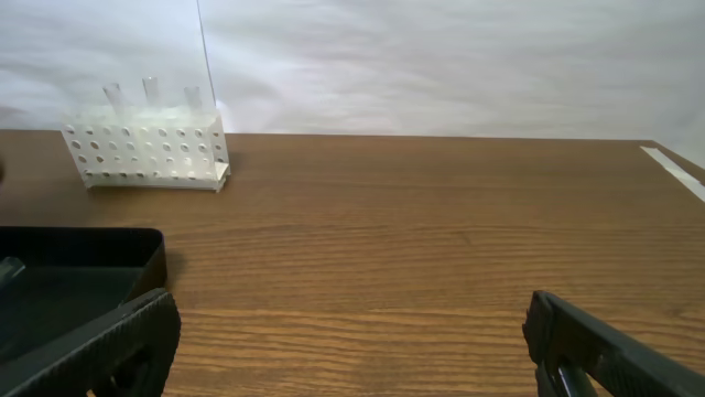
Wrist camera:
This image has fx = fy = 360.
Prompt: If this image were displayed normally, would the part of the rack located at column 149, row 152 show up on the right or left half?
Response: left

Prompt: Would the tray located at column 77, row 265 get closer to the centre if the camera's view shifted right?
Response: no

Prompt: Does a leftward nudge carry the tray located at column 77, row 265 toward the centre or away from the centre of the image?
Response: away from the centre

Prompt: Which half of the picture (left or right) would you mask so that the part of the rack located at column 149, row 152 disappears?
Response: left

